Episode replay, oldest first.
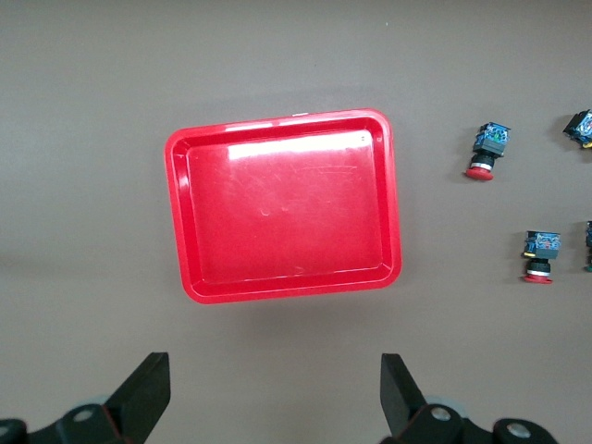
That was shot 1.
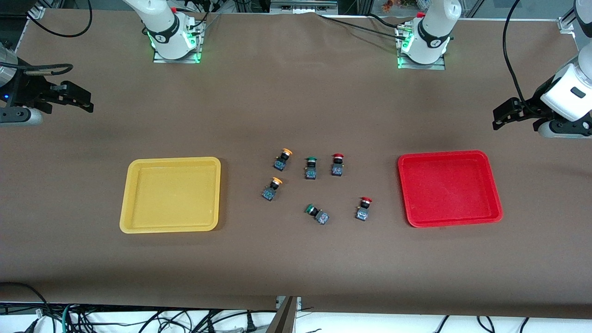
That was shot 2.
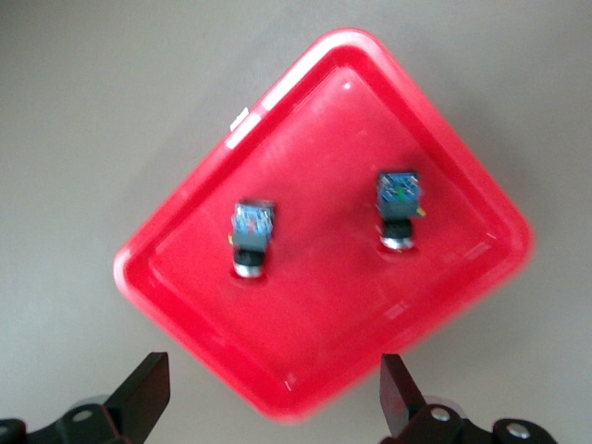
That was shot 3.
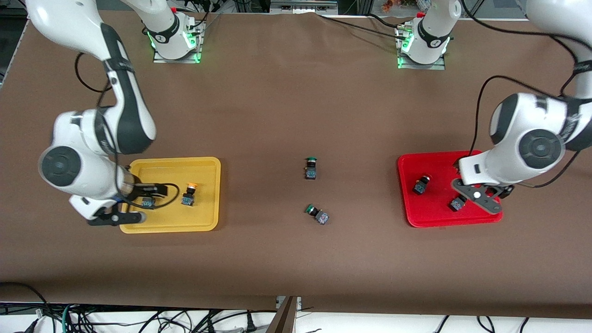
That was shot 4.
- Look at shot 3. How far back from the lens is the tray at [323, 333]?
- 386 mm
